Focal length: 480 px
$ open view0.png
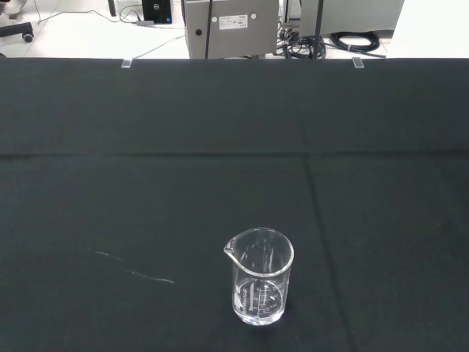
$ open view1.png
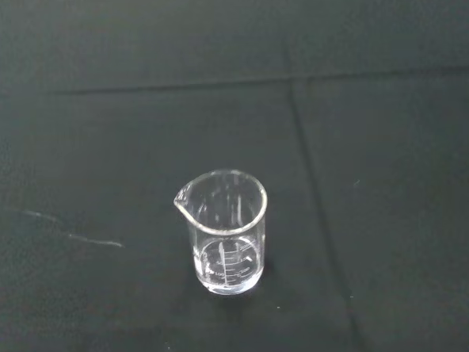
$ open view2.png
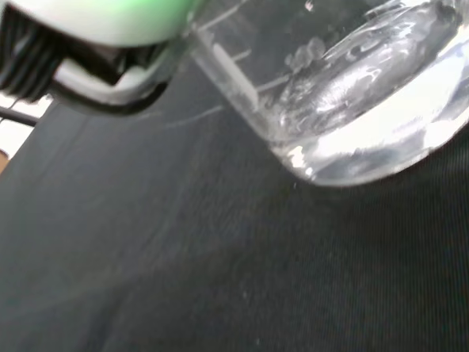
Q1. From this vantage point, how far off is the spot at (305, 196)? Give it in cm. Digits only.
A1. 14.6

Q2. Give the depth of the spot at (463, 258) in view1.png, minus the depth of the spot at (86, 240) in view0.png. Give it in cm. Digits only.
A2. -20.6

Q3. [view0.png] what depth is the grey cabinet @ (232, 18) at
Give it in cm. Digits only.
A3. 198.7

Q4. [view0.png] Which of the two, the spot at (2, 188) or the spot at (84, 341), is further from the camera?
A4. spot at (2, 188)

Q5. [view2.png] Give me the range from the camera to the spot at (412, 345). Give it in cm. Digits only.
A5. 9.4

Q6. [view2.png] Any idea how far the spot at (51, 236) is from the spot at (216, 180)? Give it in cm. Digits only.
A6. 16.1

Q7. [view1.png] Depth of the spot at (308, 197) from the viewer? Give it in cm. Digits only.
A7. 51.2

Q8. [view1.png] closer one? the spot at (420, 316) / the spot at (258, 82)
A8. spot at (420, 316)

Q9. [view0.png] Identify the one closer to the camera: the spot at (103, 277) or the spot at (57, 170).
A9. spot at (103, 277)

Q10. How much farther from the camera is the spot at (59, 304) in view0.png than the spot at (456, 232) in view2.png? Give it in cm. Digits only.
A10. 48.2

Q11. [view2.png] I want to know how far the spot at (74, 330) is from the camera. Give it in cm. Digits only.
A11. 20.3

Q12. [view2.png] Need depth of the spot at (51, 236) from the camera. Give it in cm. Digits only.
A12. 30.9

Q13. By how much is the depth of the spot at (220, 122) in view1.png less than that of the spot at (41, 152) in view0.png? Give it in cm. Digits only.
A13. 20.0

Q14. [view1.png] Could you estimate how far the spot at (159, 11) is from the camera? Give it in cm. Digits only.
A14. 80.6

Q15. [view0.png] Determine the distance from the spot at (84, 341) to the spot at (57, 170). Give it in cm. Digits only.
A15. 31.6

